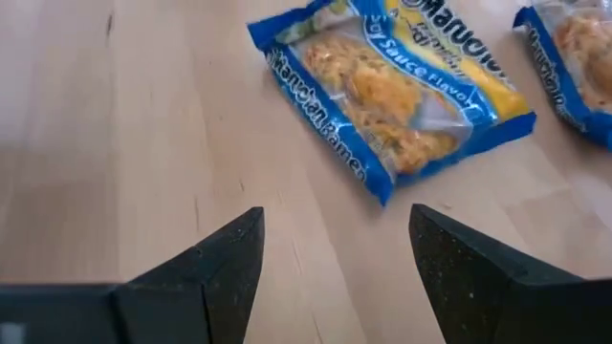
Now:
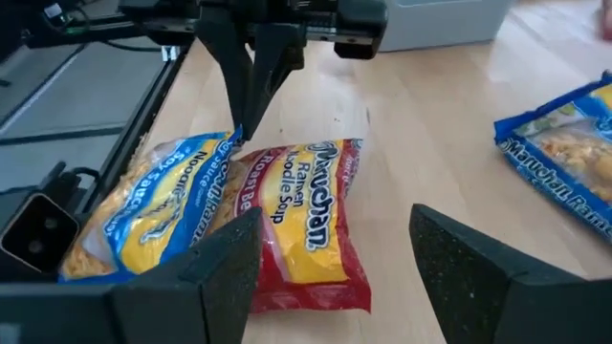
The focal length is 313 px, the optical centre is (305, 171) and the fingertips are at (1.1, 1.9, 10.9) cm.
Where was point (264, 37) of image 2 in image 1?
out of view
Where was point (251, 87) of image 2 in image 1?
out of view
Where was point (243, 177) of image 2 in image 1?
out of view
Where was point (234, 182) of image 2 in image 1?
out of view
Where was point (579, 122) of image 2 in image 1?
[347, 23]
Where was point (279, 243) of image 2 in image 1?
out of view
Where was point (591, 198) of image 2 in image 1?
[342, 123]
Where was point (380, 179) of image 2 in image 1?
[98, 118]
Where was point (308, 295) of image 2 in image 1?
out of view
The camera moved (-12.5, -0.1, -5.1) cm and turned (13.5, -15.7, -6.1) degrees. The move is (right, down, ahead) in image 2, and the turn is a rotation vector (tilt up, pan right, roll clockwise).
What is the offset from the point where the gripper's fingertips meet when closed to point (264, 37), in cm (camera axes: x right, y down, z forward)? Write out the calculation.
Same point in image 1: out of view, so can't triangulate
Depth ≈ 20.3 cm
Right of the camera = (x - centre x) · depth / focal length = (264 - 305) · 20.3 / 313 = -2.7 cm
Down from the camera = (y - centre y) · depth / focal length = (37 - 171) · 20.3 / 313 = -8.7 cm
Offset = (right, down, depth) - fingertips = (-2.7, -8.7, 20.3) - (1.1, 1.9, 10.9) = (-3.8, -10.6, 9.4) cm
Would closing now pinch that exact spot? no
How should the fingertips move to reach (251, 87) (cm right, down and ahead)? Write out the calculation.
Same point in image 1: out of view, so can't triangulate
Depth ≈ 21.2 cm
Right of the camera = (x - centre x) · depth / focal length = (251 - 305) · 21.2 / 313 = -3.7 cm
Down from the camera = (y - centre y) · depth / focal length = (87 - 171) · 21.2 / 313 = -5.7 cm
Offset = (right, down, depth) - fingertips = (-3.7, -5.7, 21.2) - (1.1, 1.9, 10.9) = (-4.8, -7.6, 10.3) cm
Would closing now pinch that exact spot? no
